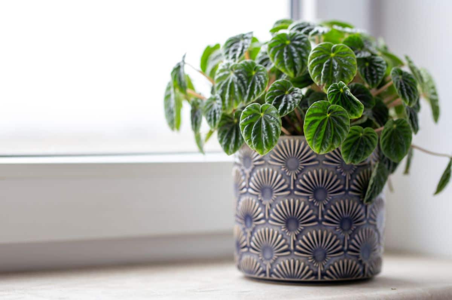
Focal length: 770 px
Input: I'd like to know the width of the patterned flower pot near <304, 215>. (in inches) Digits only.
Output: 4.9
Input: What length does the green leaf near <431, 94> have? (in inches) Digits only.
Output: 2.0
